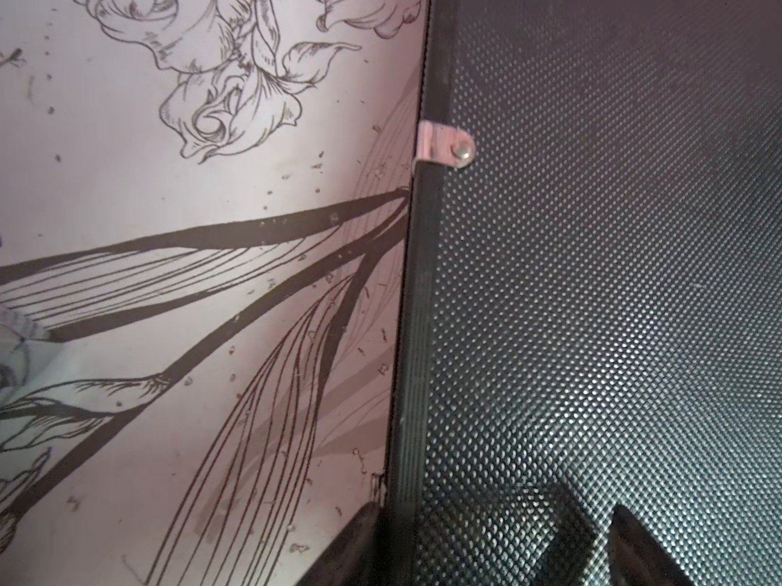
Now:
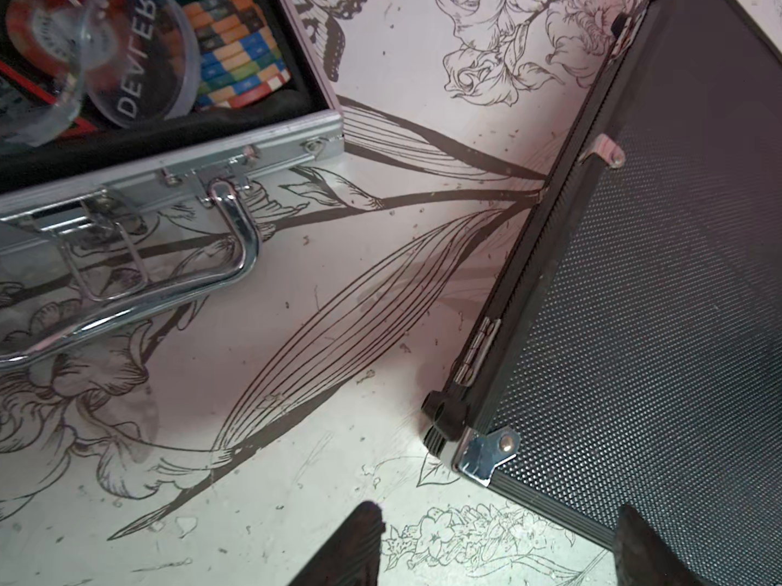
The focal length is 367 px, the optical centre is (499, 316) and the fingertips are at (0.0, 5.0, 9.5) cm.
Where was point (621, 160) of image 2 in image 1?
[467, 146]
